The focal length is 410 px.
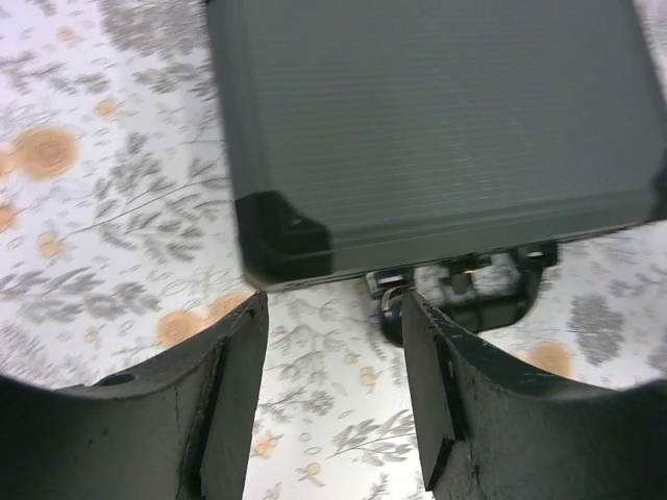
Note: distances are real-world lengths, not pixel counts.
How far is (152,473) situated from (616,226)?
0.993 ft

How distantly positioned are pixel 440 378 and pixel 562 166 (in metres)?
0.219

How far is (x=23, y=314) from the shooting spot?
0.269 metres

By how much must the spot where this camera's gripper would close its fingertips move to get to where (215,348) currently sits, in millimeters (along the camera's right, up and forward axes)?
(-26, -3, -56)

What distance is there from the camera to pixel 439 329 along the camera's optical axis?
0.344ft

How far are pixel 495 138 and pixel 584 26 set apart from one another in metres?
0.121

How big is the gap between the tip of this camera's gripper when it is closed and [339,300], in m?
0.168

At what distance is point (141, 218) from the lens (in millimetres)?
296

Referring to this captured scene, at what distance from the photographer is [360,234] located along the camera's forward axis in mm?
222

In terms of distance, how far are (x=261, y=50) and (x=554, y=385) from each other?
22.7cm

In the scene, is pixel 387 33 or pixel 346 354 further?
pixel 346 354

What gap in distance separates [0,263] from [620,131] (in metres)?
0.429

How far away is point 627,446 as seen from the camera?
39 millimetres

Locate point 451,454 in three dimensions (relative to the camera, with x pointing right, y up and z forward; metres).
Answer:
(0.024, -0.044, 0.087)

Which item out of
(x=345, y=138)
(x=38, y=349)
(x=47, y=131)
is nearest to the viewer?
(x=345, y=138)

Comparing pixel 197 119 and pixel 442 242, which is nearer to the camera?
pixel 442 242

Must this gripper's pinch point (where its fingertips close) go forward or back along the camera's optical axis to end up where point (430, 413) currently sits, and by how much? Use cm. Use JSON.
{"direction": "back", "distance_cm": 4.3}

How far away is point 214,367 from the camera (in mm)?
87

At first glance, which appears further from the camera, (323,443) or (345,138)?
(323,443)

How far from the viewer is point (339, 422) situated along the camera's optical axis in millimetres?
300

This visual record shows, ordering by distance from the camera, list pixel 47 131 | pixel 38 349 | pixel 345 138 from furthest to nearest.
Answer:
1. pixel 47 131
2. pixel 38 349
3. pixel 345 138

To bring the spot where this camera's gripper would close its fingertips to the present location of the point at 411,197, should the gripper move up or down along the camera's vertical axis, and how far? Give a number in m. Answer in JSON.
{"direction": "up", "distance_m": 0.050}

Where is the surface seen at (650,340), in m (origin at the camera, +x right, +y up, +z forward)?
(0.284, -0.081, 0.369)

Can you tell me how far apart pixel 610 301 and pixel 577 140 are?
18.0 cm

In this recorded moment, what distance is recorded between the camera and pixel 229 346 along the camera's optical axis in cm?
9.8

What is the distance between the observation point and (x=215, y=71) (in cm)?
23.0

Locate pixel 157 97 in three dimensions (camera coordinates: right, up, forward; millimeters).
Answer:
(-141, 119, 314)
